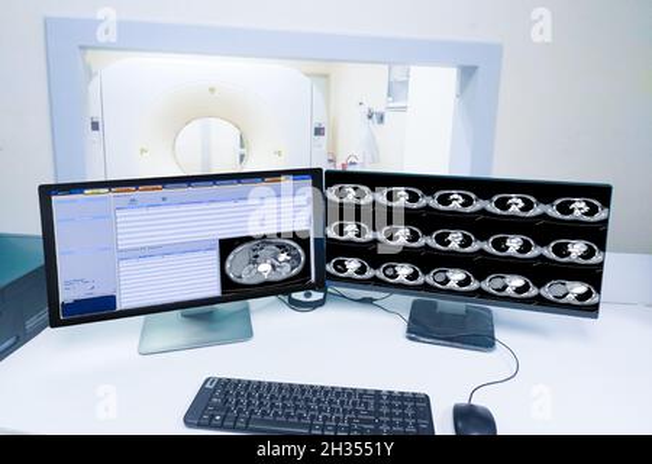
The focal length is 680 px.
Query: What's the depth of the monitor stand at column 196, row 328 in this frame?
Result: Somewhere near 53.0 inches.
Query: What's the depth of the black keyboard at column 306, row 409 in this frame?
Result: Somewhere near 43.0 inches.
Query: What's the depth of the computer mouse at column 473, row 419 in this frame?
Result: Somewhere near 41.8 inches.
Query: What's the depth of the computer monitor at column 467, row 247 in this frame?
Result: Somewhere near 53.3 inches.
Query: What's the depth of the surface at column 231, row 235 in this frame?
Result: Somewhere near 51.8 inches.
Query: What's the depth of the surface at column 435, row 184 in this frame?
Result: Somewhere near 52.4 inches.
